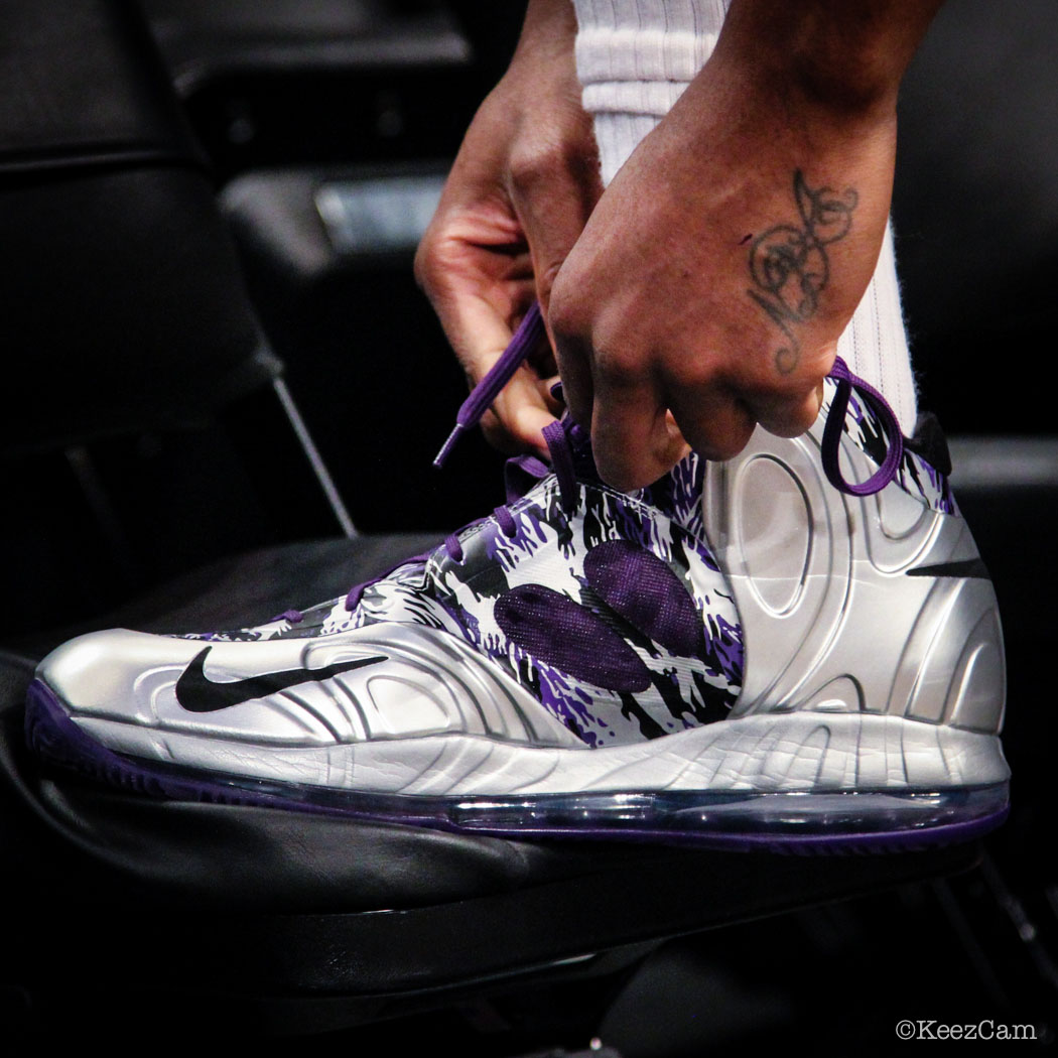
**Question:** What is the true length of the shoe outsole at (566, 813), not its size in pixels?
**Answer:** 318 mm

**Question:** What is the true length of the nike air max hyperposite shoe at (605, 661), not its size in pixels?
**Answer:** 326 mm

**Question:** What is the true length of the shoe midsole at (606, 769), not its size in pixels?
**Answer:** 308 mm

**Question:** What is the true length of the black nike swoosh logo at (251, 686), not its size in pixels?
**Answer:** 71 mm

